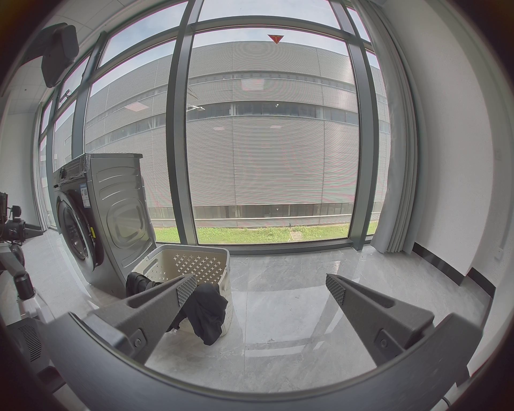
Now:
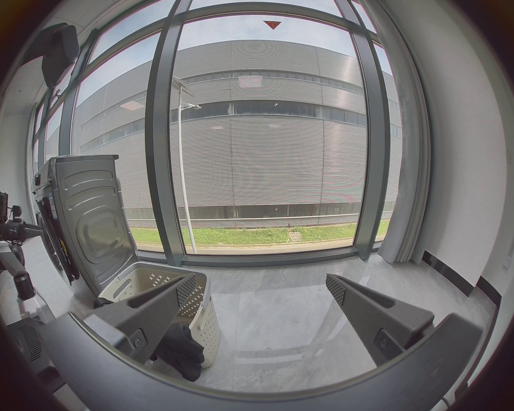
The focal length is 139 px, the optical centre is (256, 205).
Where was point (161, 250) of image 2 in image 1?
[176, 241]
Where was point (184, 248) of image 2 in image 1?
[196, 241]
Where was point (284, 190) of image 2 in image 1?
[286, 187]
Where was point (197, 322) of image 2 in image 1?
[222, 281]
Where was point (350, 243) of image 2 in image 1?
[345, 236]
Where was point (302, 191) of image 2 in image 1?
[301, 188]
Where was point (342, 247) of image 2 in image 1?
[338, 238]
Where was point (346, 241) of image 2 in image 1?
[342, 233]
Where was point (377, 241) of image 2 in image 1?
[368, 234]
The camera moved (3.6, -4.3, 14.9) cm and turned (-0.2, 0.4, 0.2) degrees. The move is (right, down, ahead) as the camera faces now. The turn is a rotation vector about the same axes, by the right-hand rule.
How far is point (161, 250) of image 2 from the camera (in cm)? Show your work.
Same point in image 1: (176, 241)
Lens distortion: too large to triangulate
Depth: about 101.0 cm
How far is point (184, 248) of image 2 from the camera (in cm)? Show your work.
Same point in image 1: (196, 241)
Lens distortion: too large to triangulate
Depth: about 99.1 cm
